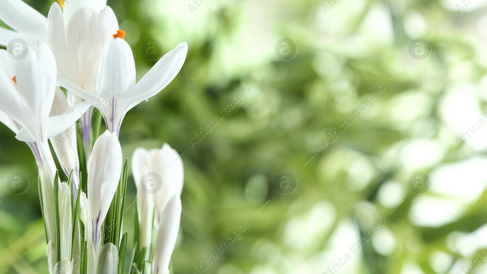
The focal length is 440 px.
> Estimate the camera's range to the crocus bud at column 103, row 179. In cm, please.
Close to 15.7 centimetres.
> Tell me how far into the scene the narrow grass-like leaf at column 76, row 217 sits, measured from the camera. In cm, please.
About 16.1 centimetres from the camera.
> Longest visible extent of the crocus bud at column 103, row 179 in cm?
close to 4.2 centimetres
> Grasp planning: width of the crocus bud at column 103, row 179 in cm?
1.1 centimetres, roughly.
